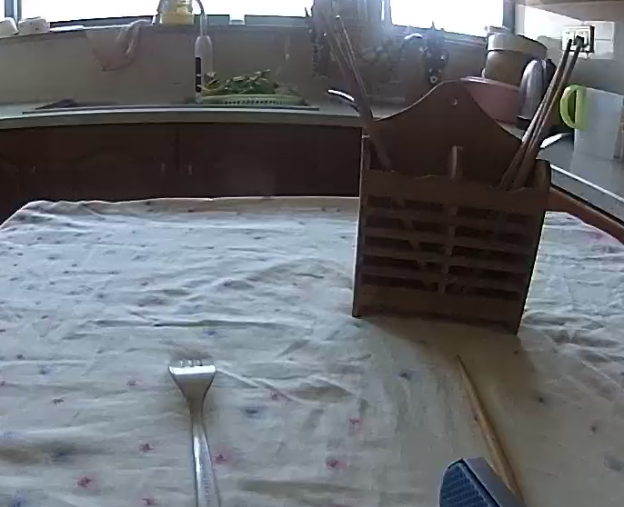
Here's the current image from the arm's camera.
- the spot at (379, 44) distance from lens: 1.713 metres.
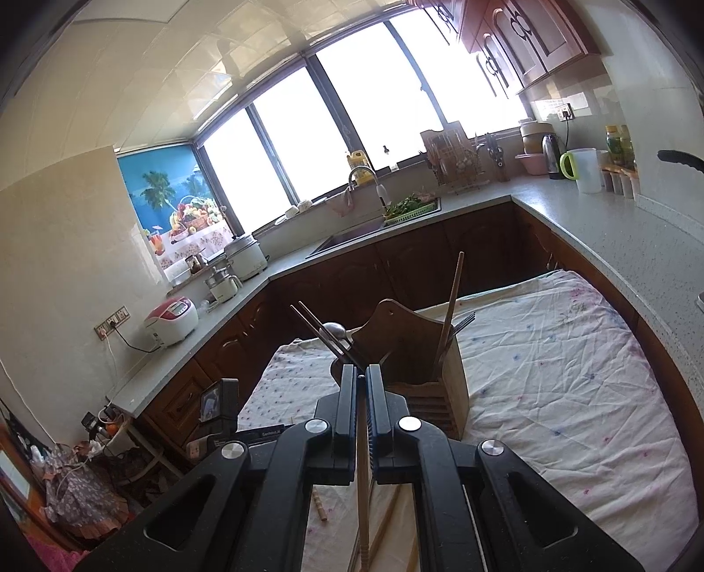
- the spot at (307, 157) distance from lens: 1.908 metres.
